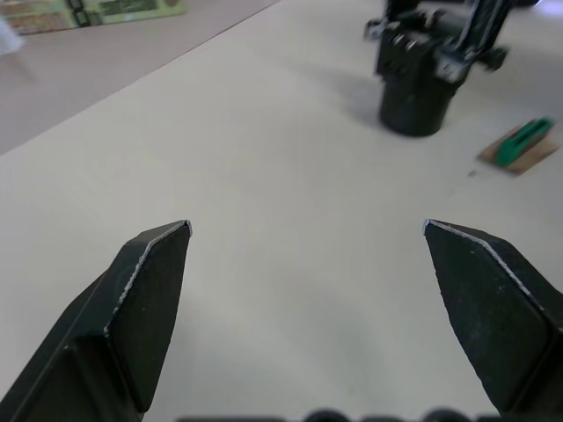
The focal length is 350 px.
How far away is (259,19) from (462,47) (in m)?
0.260

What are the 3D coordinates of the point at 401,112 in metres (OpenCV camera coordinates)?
(0.082, -0.064, 0.232)

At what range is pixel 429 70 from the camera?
0.670ft

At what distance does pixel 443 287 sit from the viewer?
89 millimetres

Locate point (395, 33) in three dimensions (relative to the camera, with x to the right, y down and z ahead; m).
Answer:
(0.070, -0.107, 0.210)

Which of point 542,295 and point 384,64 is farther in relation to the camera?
point 384,64

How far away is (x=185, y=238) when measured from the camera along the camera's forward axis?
9.5 cm

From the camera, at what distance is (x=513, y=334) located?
6.5cm

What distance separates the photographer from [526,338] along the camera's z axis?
61 mm

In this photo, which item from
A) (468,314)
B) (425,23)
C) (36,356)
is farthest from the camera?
(425,23)

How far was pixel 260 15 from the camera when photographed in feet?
1.293

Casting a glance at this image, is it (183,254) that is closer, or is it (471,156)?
(183,254)

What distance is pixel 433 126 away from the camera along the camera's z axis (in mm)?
235

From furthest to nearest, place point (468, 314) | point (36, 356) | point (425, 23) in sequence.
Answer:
point (425, 23)
point (468, 314)
point (36, 356)

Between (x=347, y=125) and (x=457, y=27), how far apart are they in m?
0.088

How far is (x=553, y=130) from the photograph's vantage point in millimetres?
236

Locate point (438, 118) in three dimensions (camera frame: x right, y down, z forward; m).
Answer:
(0.106, -0.061, 0.231)

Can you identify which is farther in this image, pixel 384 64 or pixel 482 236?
pixel 384 64

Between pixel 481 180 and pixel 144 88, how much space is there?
27.6 cm

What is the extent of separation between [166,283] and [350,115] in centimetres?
21.4

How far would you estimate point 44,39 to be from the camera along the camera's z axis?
14.71 inches
